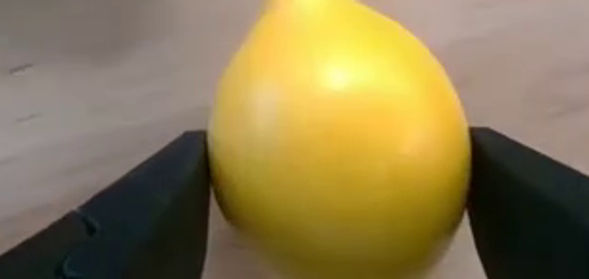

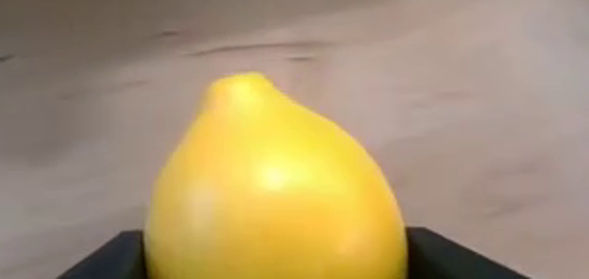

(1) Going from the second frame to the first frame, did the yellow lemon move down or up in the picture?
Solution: up
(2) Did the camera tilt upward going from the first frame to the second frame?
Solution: yes
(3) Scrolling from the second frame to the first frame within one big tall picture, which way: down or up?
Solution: down
